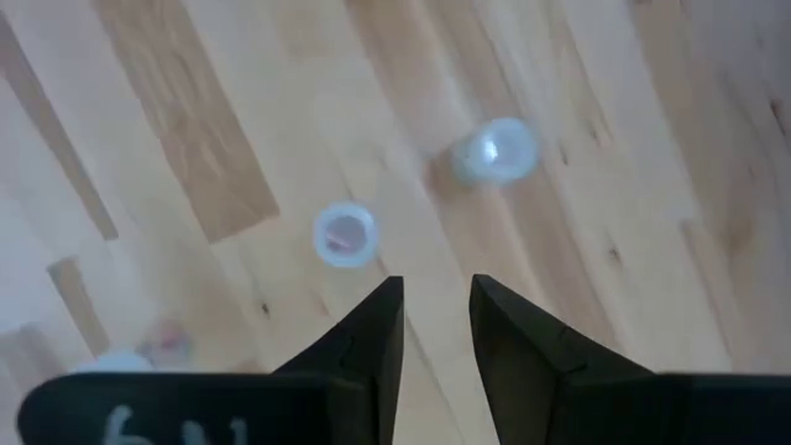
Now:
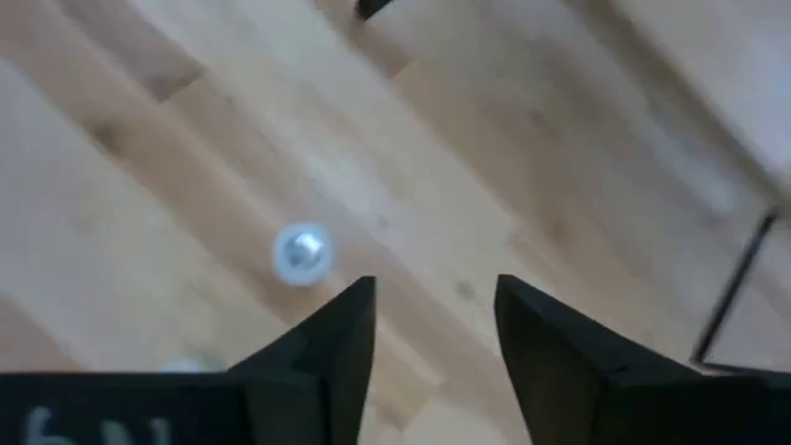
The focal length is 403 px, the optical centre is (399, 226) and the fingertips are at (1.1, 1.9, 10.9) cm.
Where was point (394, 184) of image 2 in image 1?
[591, 123]
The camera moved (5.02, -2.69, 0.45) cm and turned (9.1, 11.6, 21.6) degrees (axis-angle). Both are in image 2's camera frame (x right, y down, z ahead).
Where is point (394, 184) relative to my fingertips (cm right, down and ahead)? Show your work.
In image 1: (591, 123)
Lens distortion: small
Without the rotation = (591, 123) rotated by (-9.1, -11.6, -21.6) degrees = (461, 150)
Parallax in x = 461 - 394 = 67 px
Pixels from centre = 461 - 399 = 62 px
Depth = (focal length * move right - pixels from centre * move ahead) / parallax = (403 * 5.02 - 62 * 0.45) / 67 = (2023.06 - 27.9) / 67 = 1995.16 / 67 = 29.8 cm
Right of the camera = (x - centre x) * depth / focal length = (394 - 399) * 29.8 / 403 = -0.4 cm
Down from the camera = (y - centre y) * depth / focal length = (184 - 226) * 29.8 / 403 = -3.1 cm
Offset = (right, down, depth) - fingertips = (-0.4, -3.1, 29.8) - (1.1, 1.9, 10.9) = (-1.5, -5.0, 18.9) cm
Between the fingers? no
